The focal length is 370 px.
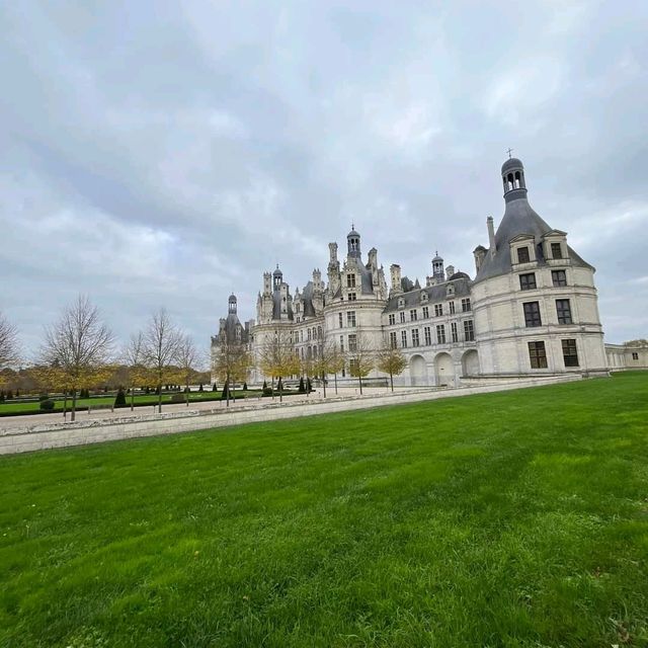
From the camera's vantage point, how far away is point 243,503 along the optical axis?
551 cm

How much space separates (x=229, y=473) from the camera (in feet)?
24.1

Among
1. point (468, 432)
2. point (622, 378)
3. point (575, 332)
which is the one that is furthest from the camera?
point (575, 332)

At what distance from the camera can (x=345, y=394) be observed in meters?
38.2

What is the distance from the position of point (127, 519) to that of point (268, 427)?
372 inches

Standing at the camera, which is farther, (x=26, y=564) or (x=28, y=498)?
(x=28, y=498)

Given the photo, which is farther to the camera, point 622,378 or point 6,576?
point 622,378

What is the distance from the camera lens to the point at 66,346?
71.3 feet

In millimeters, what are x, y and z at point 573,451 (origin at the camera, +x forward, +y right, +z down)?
(7406, 5036, 2564)

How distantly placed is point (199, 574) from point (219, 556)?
373mm

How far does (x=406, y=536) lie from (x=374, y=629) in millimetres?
1569

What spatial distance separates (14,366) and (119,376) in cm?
3002

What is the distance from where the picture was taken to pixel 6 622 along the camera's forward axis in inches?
119

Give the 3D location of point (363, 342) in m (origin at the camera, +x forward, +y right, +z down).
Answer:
(53.59, 5.84, 2.73)

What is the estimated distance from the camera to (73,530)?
16.1 ft

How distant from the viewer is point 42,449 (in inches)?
486

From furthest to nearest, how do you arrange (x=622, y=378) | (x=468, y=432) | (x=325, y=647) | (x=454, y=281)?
(x=454, y=281), (x=622, y=378), (x=468, y=432), (x=325, y=647)

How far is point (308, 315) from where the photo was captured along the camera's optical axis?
232ft

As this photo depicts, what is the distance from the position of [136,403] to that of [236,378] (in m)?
8.84

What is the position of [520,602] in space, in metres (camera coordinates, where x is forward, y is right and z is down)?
(2.97, 1.59, 2.26)

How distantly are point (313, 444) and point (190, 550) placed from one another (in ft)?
19.3

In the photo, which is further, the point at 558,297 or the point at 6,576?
the point at 558,297

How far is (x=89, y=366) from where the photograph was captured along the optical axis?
74.1 feet
